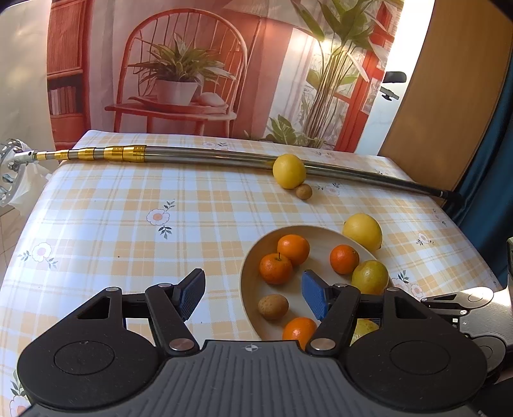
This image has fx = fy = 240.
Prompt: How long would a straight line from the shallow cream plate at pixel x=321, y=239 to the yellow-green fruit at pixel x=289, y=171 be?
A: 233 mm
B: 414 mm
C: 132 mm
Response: C

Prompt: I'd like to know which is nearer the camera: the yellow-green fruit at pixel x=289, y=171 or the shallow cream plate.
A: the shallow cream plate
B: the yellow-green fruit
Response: A

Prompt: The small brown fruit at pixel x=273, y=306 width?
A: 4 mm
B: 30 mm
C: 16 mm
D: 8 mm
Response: B

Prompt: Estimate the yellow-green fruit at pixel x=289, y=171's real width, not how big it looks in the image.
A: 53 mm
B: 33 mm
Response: A

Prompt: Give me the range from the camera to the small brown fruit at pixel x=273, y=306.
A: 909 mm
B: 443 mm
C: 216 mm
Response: C

